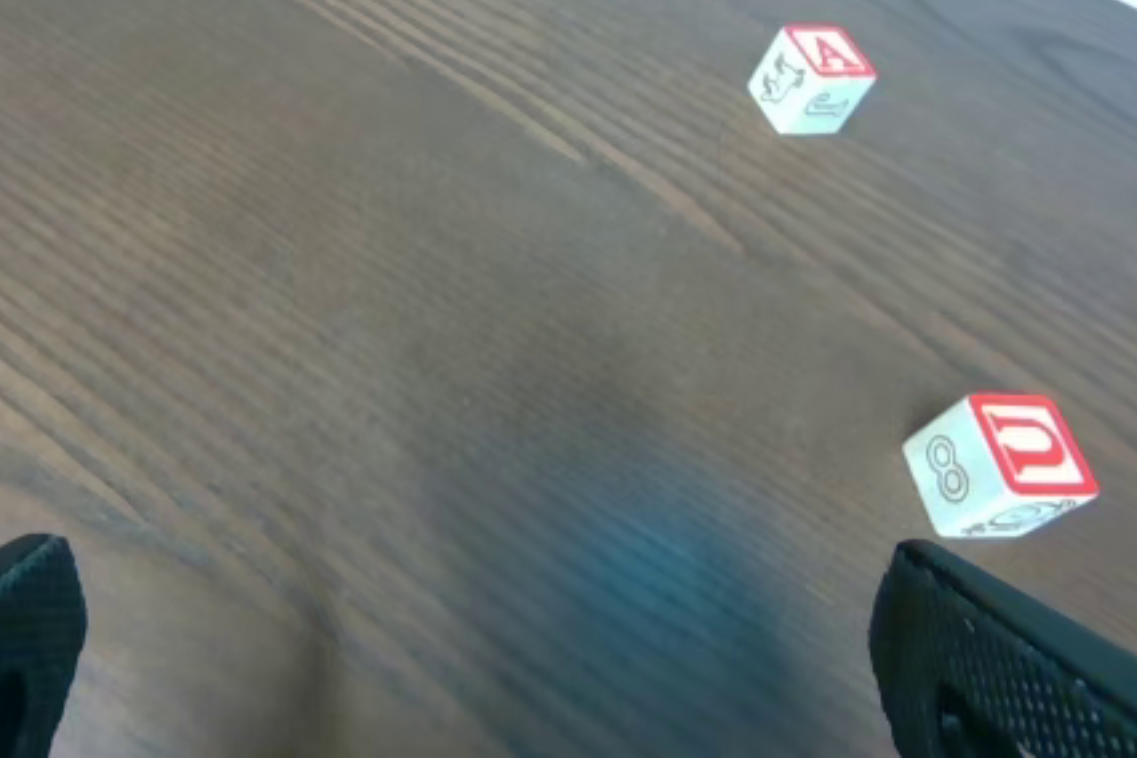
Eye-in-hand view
What's the grasp width for the block at 994,460 (cm)? approx. 4.3 centimeters
What's the depth of the block at 994,460 in this frame (cm)? approx. 23.1 centimeters
